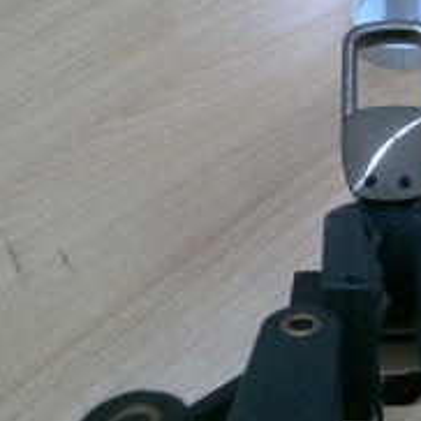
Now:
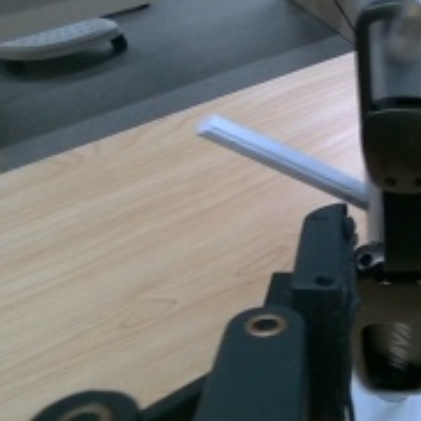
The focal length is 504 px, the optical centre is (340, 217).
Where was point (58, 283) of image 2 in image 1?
[84, 5]
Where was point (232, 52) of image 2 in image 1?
out of view
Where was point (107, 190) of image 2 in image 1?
out of view
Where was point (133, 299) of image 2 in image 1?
[158, 6]
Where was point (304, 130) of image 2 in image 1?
out of view
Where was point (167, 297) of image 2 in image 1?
[189, 0]
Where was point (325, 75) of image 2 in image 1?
out of view
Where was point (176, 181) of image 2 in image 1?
out of view
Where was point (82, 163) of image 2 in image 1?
out of view
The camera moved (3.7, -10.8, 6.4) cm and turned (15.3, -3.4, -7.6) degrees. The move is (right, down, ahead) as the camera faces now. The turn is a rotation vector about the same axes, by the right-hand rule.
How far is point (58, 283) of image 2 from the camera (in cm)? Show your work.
In image 1: (84, 5)
Lens distortion: small
With the camera's turn undone = (84, 5) rotated by (-15.3, 3.4, 7.6) degrees = (157, 127)
Shift in y = 127 - 283 = -156 px
Pixels from centre = 127 - 217 = -90 px
Depth = (focal length * move down - pixels from centre * move ahead) / shift = (504 * (-10.8) - (-90) * 6.4) / (-156) = (-5443.2 - (-576)) / (-156) = -4867.2 / (-156) = 31.2 cm
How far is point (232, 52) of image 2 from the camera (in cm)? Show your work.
In image 1: out of view, so can't triangulate
Estimated depth: about 183.1 cm
